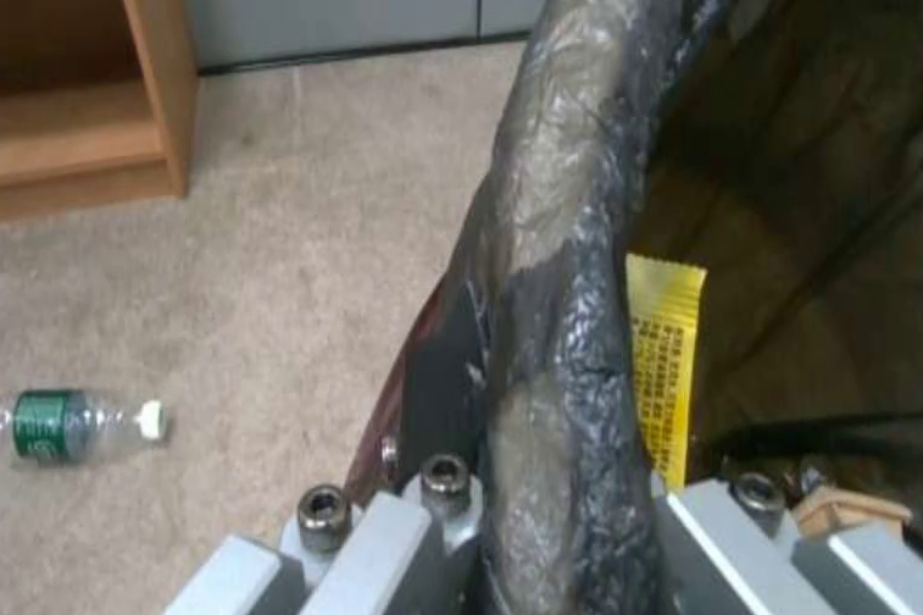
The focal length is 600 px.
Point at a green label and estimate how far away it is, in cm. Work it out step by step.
Location: (40, 409)
Endpoints: (12, 424), (65, 427)
Apparent size = √((65 - 12)² + (427 - 424)²) = 53 px
True size ≈ 5.5 cm
Depth = focal length · true size / apparent size = 600 · 5.5 / 53 = 62.3 cm
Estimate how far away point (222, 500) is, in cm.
60.7
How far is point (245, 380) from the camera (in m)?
0.702
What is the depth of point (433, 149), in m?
0.974
